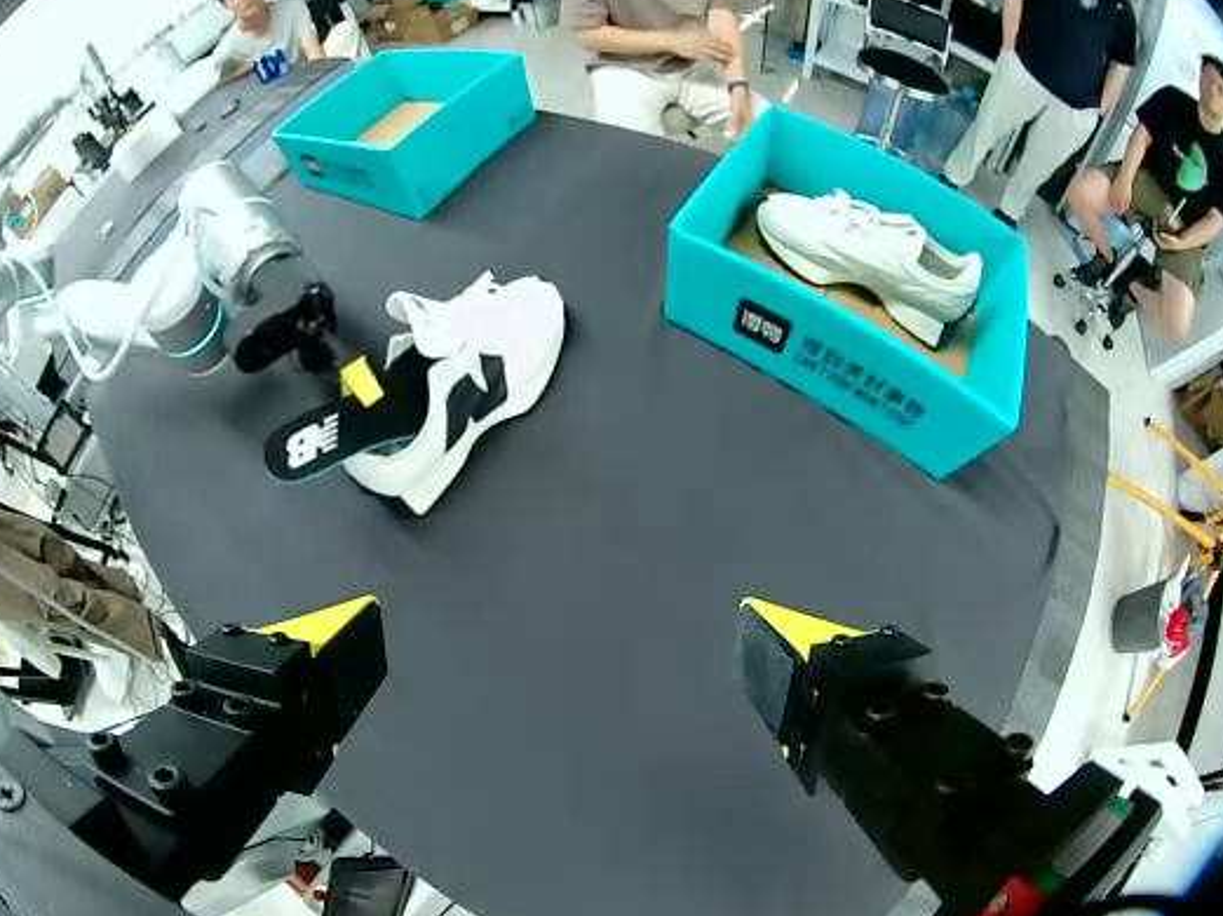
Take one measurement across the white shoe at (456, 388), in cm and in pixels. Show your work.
Actual size ≈ 25.4 cm
Endpoints: (422, 512), (488, 274)
Size in pixels = √((488 − 422)² + (512 − 274)²) = 247 px
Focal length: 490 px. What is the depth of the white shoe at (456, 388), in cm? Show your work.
Distance = focal length × actual size / size in pixels = 490 × 25.4 / 247 = 50.4 cm
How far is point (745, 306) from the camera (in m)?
0.436
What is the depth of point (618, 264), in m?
0.580
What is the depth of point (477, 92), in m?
0.603
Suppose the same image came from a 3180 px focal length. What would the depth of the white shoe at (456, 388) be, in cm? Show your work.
Distance = focal length × actual size / size in pixels = 3180 × 25.4 / 247 = 327.0 cm
